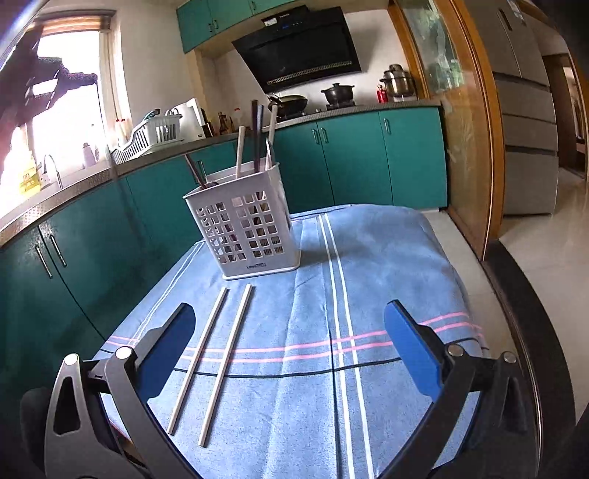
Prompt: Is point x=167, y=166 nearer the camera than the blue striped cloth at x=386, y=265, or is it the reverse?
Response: the blue striped cloth at x=386, y=265

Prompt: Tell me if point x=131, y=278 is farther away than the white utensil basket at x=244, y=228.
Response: yes

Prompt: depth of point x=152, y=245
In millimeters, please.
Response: 717 millimeters

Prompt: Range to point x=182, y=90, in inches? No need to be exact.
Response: 55 inches

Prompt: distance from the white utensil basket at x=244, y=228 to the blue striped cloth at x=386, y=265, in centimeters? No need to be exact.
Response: 21 centimeters

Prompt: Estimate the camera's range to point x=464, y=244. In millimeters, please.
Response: 998 millimeters

